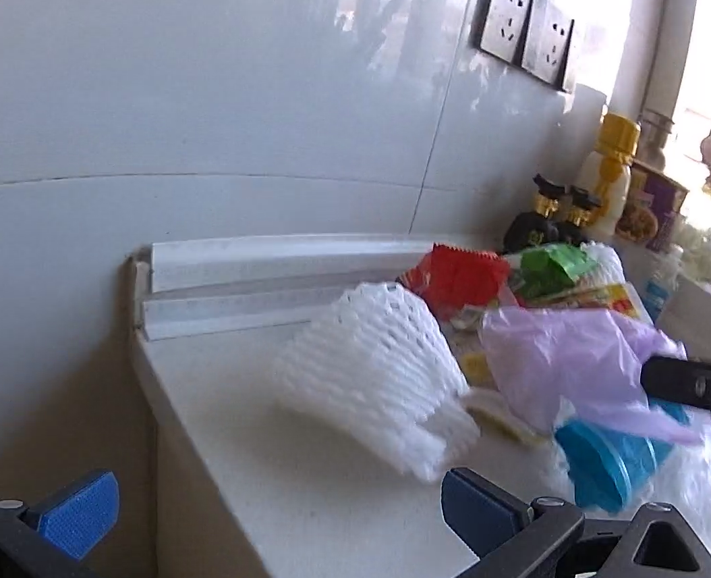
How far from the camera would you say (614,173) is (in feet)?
1.805

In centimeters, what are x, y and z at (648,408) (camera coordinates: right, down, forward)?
(17.6, 6.2, 25.4)

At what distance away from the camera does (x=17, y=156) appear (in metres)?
0.274

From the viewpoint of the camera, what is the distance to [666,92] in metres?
0.679

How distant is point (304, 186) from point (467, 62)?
223mm

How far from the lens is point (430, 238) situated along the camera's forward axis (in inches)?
21.61

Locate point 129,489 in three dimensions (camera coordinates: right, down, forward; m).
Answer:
(-0.235, 0.208, 0.456)

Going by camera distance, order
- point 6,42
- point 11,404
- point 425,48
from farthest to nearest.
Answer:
1. point 425,48
2. point 11,404
3. point 6,42

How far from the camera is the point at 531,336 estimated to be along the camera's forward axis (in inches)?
11.50

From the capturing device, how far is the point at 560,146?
2.074 feet

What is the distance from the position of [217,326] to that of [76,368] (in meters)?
0.136

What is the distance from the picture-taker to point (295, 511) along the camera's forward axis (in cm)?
22.4

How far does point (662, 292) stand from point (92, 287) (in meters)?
0.642

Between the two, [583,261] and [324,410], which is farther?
[583,261]

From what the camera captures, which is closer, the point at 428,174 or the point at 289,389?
the point at 289,389

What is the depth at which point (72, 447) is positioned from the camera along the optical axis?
39.5 cm

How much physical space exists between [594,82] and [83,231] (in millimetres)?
673

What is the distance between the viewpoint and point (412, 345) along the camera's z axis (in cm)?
27.0

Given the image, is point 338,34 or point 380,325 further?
point 338,34

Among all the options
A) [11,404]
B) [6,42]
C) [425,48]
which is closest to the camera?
[6,42]

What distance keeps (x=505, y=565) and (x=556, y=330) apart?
252mm

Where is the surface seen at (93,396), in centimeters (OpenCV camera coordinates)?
(-22.8, 9.0, 38.8)

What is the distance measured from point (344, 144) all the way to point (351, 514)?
31.5cm
